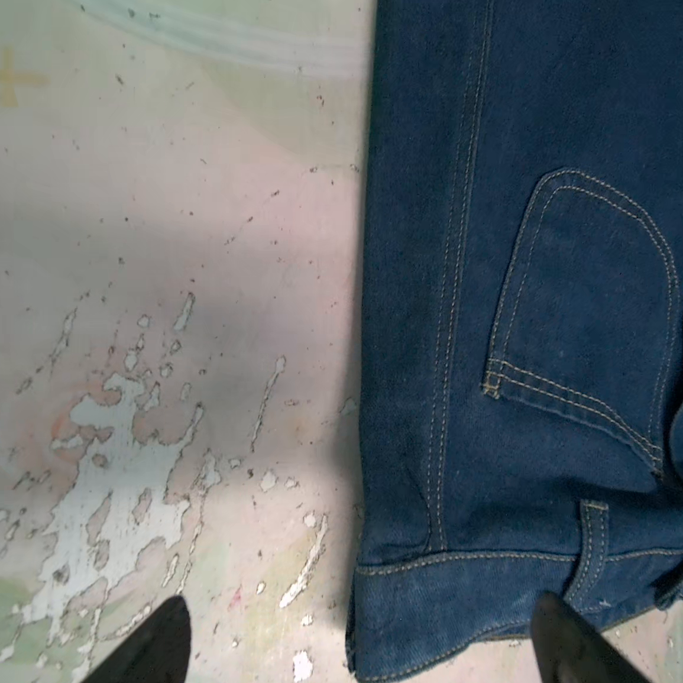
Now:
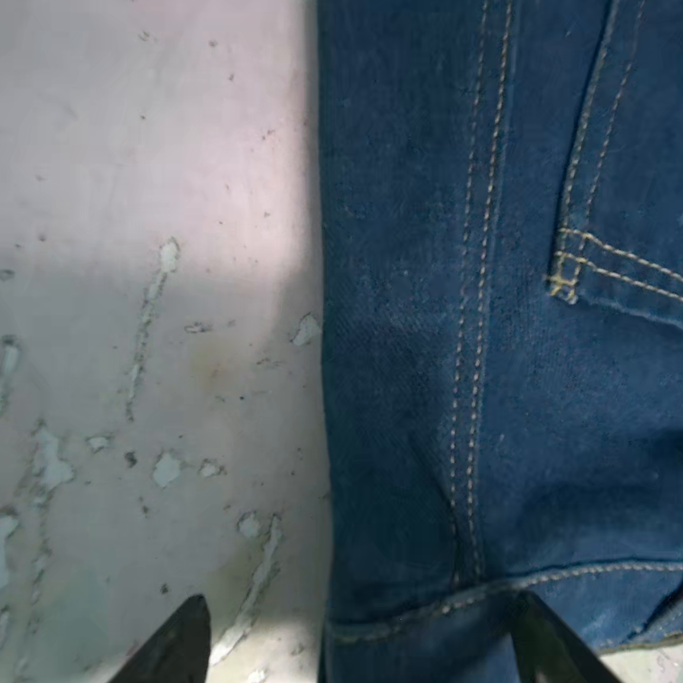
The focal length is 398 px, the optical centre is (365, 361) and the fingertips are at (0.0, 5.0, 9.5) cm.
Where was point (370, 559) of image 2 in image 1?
[383, 530]
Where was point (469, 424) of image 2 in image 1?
[438, 462]
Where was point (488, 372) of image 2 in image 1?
[449, 434]
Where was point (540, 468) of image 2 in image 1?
[482, 493]
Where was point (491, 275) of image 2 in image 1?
[450, 382]
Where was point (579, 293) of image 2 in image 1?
[500, 393]
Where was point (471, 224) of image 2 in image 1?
[439, 356]
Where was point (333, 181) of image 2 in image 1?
[368, 331]
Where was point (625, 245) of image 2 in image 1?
[526, 368]
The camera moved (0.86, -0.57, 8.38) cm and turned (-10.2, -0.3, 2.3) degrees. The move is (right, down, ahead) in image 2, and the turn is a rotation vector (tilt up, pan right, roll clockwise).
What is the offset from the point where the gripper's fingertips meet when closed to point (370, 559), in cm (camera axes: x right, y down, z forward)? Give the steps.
Match in image 1: (383, 530)
Lens distortion: small
With the camera's turn undone = (383, 530) rotated by (10.2, 0.3, -2.3) degrees = (389, 451)
Disparity in y = 451 - 559 = -108 px
Pixels from centre = 451 - 361 = 90 px
Depth = (focal length * move down - pixels from centre * move ahead) / disparity = (398 * (-0.57) - 90 * 8.38) / (-108) = (-226.86 - 754.2) / (-108) = -981.06 / (-108) = 9.1 cm
Right of the camera: about 0.1 cm
Down from the camera: about 4.2 cm
Offset = (right, down, depth) - fingertips = (0.1, 4.2, 9.1) - (0.0, 5.0, 9.5) = (0.1, -0.8, -0.4) cm
If I closed now, would that point be between the fingertips? yes
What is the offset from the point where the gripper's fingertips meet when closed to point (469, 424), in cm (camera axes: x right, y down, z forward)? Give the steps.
Match in image 1: (438, 462)
Lens distortion: small, but non-square pixels can throw off triangulation
Estimated depth: about 9.9 cm
Right of the camera = (x - centre x) * depth / focal length = (469 - 365) * 9.9 / 398 = 2.6 cm
Down from the camera = (y - centre y) * depth / focal length = (424 - 361) * 9.9 / 398 = 1.6 cm
Offset = (right, down, depth) - fingertips = (2.6, 1.6, 9.9) - (0.0, 5.0, 9.5) = (2.6, -3.4, 0.4) cm
If I closed now, would that point be between the fingertips? no
